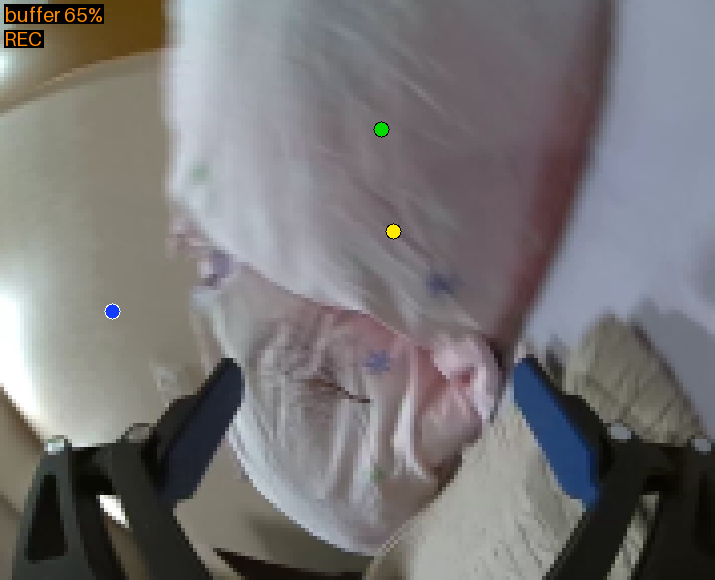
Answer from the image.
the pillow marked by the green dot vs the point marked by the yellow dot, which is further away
point marked by the yellow dot
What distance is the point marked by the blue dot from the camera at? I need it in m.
0.661
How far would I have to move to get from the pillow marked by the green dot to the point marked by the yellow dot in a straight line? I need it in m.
0.077
